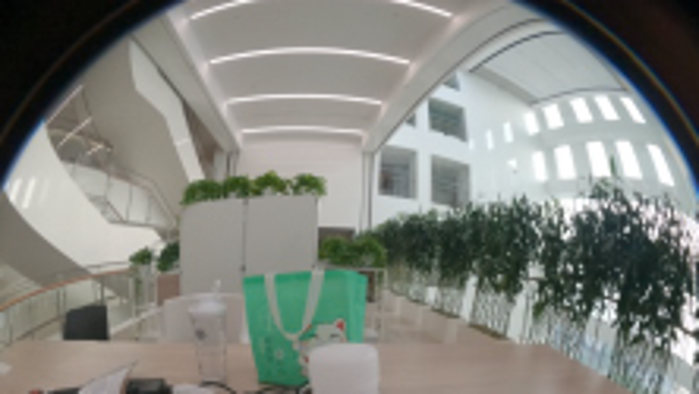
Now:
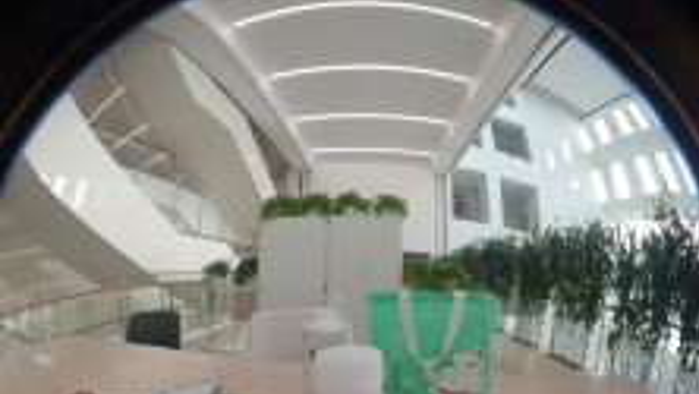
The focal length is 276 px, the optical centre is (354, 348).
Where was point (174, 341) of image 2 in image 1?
[103, 334]
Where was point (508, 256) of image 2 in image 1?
[429, 231]
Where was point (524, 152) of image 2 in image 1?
[459, 132]
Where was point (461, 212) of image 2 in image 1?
[388, 189]
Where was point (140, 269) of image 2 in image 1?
[73, 264]
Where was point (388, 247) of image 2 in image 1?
[304, 225]
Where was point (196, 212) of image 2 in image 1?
[126, 200]
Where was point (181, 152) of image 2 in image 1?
[116, 141]
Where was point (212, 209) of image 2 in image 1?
[140, 196]
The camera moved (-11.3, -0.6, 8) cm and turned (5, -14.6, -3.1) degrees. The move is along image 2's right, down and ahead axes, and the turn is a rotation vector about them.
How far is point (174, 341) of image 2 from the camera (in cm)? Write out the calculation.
In image 1: (103, 334)
Lens distortion: too large to triangulate
Depth ≈ 133.5 cm
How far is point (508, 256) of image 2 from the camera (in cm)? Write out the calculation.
In image 1: (429, 231)
Lens distortion: too large to triangulate
Depth ≈ 320.9 cm
